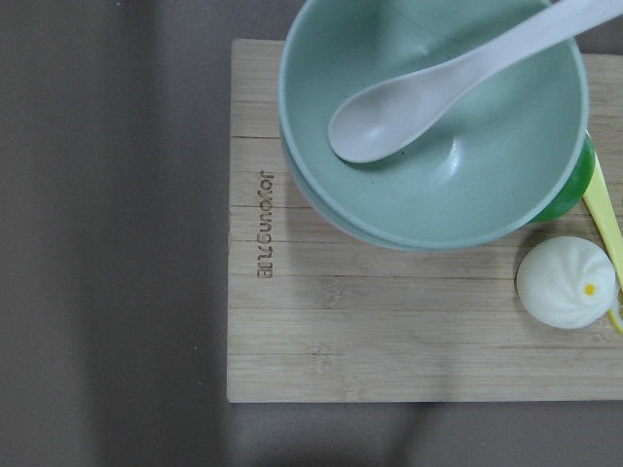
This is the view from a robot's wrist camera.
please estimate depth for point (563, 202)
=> Its depth is about 0.261 m.
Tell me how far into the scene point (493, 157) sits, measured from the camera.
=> 0.237 m, roughly.
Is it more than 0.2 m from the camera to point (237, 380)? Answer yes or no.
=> yes
